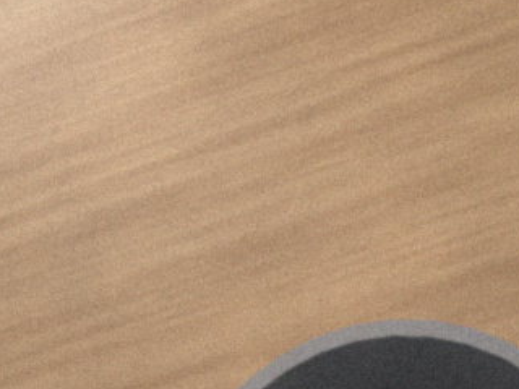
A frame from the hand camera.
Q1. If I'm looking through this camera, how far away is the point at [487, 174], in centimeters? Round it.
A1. 26 centimeters

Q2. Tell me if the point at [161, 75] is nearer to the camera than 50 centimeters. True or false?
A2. true

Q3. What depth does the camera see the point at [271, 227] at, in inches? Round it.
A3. 11 inches

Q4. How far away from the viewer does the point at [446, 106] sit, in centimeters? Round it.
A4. 27 centimeters

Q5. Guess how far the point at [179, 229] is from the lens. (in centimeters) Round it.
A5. 28 centimeters

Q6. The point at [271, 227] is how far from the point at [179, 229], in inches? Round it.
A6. 1 inch

